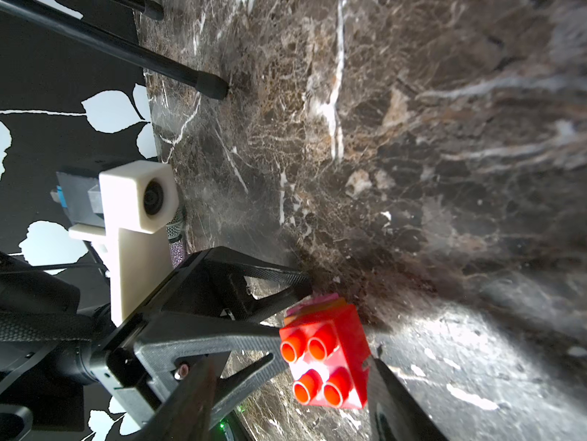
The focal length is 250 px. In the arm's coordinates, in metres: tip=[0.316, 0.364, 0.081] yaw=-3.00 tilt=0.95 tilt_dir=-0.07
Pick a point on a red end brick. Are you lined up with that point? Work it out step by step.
Red end brick: pixel (323, 362)
Where the gripper would land if it went straight down: (322, 346)
Error right in the image ≈ 0.000 m
Error up in the image ≈ -0.007 m
Image right, in the arm's axes = (cos(yaw), sin(yaw)) = (cos(-3.00), sin(-3.00)) = (-0.990, -0.141)
Image up, in the arm's axes = (-sin(yaw), cos(yaw)) = (0.141, -0.990)
Move = error right · image right + error up · image up = 0.000 · (-0.990, -0.141) + (-0.007) · (0.141, -0.990) = (-0.001, 0.007) m
Target = tip + move = (0.316, 0.364) + (-0.001, 0.007) = (0.315, 0.371) m
Distance to move = √((-0.001)² + 0.007²) = 0.007 m
Lined up (within 0.02 m)? 0.007 < 0.02, so yes
